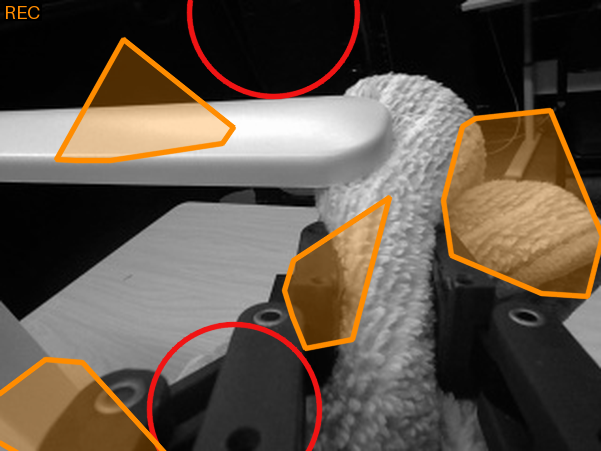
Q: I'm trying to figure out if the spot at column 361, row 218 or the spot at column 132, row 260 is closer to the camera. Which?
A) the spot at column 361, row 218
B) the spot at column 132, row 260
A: A) the spot at column 361, row 218
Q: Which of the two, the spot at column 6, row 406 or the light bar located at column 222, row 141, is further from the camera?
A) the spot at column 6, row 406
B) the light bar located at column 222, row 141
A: A) the spot at column 6, row 406
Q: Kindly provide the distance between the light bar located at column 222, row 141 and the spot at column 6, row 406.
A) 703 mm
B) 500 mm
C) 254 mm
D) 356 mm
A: C) 254 mm
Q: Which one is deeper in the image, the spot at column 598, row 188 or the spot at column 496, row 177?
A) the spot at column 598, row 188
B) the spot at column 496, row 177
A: B) the spot at column 496, row 177
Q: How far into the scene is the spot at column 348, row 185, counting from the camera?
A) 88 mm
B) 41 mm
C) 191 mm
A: A) 88 mm
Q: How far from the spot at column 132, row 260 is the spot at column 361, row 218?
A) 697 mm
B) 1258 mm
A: A) 697 mm
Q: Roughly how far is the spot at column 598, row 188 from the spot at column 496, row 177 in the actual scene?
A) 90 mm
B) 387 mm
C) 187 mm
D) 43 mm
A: B) 387 mm
